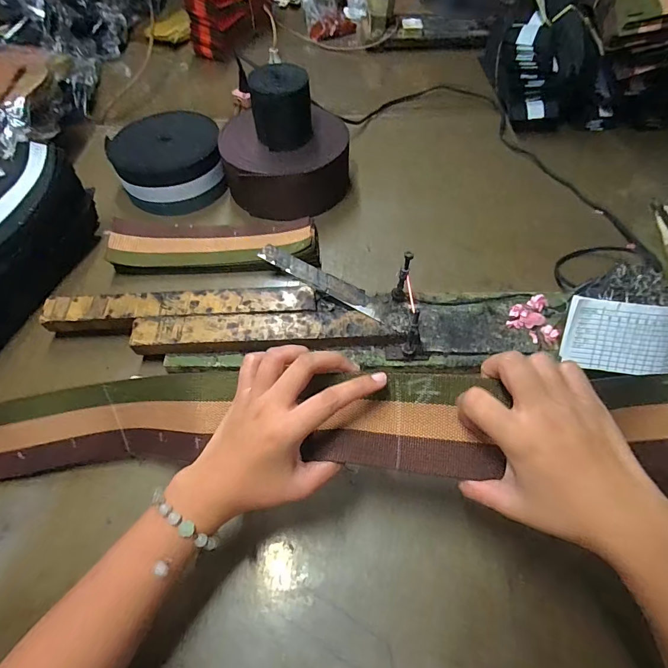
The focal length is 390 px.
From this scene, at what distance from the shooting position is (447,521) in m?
0.37

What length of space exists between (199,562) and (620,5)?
93.3 centimetres

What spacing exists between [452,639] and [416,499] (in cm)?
11.0

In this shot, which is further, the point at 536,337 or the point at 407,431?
the point at 536,337

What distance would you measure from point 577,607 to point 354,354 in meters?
0.30

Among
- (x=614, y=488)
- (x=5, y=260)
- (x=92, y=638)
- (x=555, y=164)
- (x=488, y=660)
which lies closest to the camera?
(x=614, y=488)

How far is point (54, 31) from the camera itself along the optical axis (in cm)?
70.6

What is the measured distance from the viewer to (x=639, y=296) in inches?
15.06

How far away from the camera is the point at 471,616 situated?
0.34 meters

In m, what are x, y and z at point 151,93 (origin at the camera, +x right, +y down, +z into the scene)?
(-0.440, -0.580, 0.945)

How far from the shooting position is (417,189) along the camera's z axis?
2.033 feet

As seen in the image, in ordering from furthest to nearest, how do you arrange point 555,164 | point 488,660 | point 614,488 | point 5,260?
point 555,164 > point 5,260 > point 488,660 > point 614,488

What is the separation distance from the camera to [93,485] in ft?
1.30

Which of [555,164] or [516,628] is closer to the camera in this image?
[516,628]

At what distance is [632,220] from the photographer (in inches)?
23.97

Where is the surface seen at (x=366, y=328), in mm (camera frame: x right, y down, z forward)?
(38, -6, 451)

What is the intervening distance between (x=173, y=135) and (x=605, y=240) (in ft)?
2.18

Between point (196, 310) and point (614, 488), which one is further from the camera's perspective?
point (196, 310)

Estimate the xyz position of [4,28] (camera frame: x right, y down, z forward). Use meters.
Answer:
(-0.556, -0.515, 0.662)

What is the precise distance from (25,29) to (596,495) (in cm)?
101.6

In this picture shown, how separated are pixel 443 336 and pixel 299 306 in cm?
17.8

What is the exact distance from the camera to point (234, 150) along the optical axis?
573 millimetres

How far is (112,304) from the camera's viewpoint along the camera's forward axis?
0.47 m
